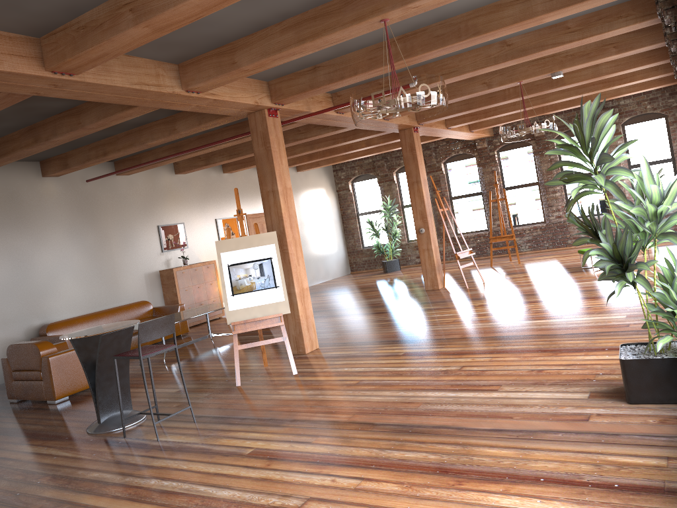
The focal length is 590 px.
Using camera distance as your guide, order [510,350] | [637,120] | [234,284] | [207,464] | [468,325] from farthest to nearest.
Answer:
[637,120]
[468,325]
[234,284]
[510,350]
[207,464]

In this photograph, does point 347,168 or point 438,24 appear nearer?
point 438,24

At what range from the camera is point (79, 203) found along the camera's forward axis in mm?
10326

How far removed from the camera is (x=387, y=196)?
16.8 metres

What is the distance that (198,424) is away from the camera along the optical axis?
513 centimetres

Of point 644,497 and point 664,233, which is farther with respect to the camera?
point 664,233

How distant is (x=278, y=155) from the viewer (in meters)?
7.35

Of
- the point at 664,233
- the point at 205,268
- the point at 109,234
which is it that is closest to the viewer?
the point at 664,233

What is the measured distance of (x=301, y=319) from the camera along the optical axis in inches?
286

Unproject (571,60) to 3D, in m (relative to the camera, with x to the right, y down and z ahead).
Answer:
(3.21, -2.29, 8.08)

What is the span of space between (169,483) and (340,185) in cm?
1396

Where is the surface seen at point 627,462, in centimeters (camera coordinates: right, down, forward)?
(156, 126, 315)

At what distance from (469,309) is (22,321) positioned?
6898 millimetres

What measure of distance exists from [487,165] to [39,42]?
1222 centimetres

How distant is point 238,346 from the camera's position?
6345 millimetres

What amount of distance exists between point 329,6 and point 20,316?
725cm

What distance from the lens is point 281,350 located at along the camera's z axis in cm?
777

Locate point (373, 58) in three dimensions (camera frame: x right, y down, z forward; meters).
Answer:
(0.39, -1.84, 6.41)

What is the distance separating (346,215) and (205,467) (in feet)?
44.9

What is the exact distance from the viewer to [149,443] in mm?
4828

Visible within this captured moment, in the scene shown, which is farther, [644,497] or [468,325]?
[468,325]

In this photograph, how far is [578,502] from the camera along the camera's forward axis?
284 cm

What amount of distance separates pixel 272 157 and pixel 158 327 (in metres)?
2.91
